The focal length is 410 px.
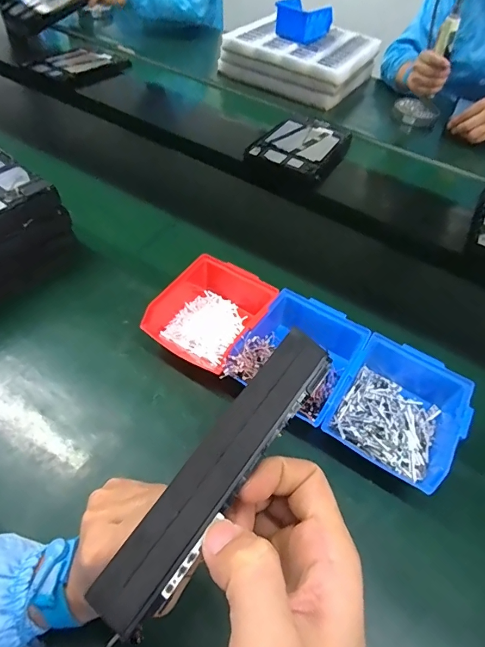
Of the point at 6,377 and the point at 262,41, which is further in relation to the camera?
the point at 262,41

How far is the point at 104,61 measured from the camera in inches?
42.26

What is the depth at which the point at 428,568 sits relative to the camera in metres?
0.387

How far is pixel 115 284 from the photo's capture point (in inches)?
22.93

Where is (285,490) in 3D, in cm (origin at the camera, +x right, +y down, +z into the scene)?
(2.1, 8.2, 20.0)

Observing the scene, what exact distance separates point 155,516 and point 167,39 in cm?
169.9

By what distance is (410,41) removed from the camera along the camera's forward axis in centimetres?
112.4

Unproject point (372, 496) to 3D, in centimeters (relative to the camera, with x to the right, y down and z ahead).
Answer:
(13.6, 18.1, 42.6)

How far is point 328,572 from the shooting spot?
170 mm

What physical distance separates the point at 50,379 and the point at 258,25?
112.4 centimetres

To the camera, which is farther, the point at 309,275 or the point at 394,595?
the point at 309,275

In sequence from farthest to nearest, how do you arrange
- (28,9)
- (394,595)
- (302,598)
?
(28,9) → (394,595) → (302,598)

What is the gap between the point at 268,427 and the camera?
0.193 meters

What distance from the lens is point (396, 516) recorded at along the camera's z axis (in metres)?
0.414

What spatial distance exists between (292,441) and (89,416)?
23.1cm

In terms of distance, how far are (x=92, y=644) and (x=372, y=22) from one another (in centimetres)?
272.2

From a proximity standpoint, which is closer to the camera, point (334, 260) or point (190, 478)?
point (190, 478)

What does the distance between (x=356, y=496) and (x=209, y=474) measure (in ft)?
0.977

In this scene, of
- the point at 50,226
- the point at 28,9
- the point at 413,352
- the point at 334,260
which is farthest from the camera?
the point at 28,9

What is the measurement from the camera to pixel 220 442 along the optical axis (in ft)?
0.617

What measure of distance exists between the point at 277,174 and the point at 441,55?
483mm

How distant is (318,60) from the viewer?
3.313ft

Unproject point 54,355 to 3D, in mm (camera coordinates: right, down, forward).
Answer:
(-232, 40, 503)
